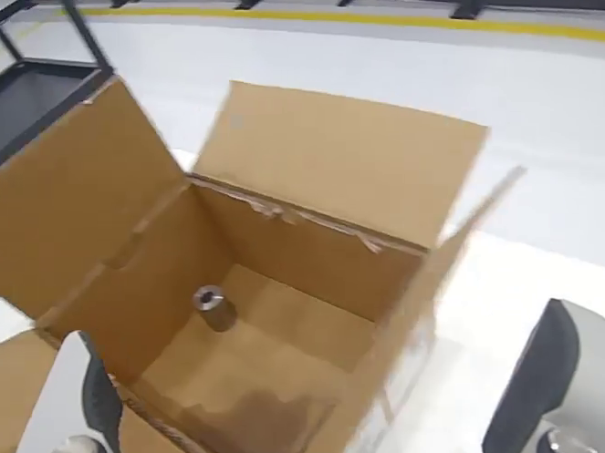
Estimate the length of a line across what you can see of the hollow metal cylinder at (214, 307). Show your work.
True size ≈ 6.1 cm
Opposite edges: (200, 289), (230, 327)
Size in the image = √((230 - 200)² + (327 - 289)²) = 48 px
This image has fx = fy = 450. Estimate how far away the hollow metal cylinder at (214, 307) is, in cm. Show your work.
Distance from the camera = focal length · true size / size in the image = 450 · 6.1 / 48 = 57.2 cm
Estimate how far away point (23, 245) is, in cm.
40.9
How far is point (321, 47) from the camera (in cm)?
228.5
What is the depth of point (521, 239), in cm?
133.9
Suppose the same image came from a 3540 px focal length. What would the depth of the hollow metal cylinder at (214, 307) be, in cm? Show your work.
Distance from the camera = focal length · true size / size in the image = 3540 · 6.1 / 48 = 449.9 cm
